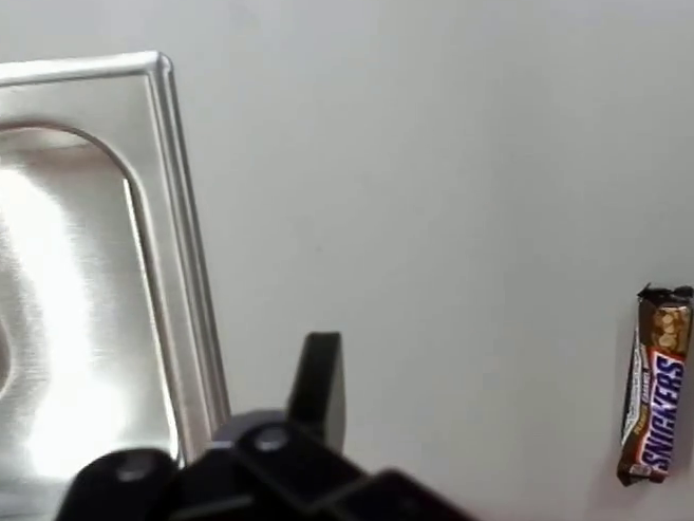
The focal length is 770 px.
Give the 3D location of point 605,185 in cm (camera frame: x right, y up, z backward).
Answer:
(15.0, 4.3, -43.6)

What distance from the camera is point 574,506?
0.502 metres

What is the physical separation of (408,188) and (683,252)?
0.553 ft

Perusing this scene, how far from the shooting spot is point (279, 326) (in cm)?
47.7

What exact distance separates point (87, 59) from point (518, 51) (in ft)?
0.777

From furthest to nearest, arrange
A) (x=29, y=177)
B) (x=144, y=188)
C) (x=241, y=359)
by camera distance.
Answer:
(x=29, y=177), (x=241, y=359), (x=144, y=188)

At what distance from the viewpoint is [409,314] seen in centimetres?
46.9

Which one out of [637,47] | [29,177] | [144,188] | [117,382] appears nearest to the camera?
[637,47]

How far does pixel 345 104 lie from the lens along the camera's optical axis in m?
0.434

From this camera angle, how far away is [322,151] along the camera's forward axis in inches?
17.44

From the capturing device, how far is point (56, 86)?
0.438 m

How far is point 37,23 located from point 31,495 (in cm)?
36.5

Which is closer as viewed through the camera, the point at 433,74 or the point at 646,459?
the point at 433,74

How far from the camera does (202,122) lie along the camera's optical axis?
44.3cm

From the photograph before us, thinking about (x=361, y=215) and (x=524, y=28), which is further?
(x=361, y=215)

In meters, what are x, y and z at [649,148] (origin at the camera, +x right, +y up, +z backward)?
(0.172, 0.064, -0.428)

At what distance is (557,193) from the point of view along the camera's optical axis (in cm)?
44.0

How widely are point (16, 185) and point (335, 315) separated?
0.802 feet

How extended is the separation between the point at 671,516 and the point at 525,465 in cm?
10.7

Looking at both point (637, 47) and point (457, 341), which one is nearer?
point (637, 47)

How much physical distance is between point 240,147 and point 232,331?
11.4 cm

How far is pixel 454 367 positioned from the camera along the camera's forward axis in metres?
0.477

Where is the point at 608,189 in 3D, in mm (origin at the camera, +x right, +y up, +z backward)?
(152, 41, -437)
